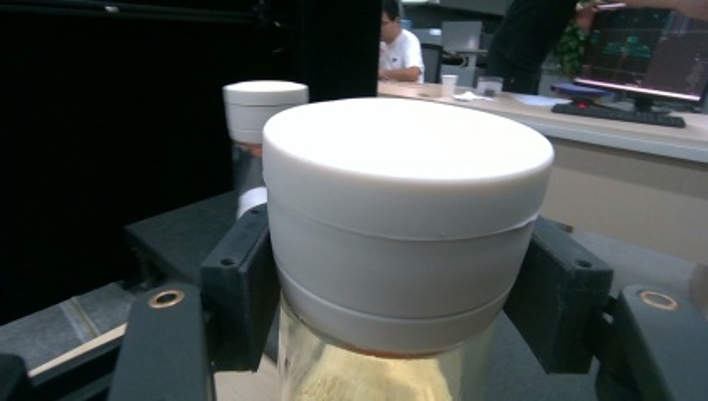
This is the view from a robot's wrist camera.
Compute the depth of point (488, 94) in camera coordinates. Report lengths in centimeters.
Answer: 182.4
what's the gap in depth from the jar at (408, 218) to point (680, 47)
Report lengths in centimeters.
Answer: 133.5
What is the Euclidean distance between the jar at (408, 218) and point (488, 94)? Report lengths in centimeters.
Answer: 196.7
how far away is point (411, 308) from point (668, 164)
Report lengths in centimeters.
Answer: 152.0
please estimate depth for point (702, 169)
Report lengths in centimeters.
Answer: 113.2
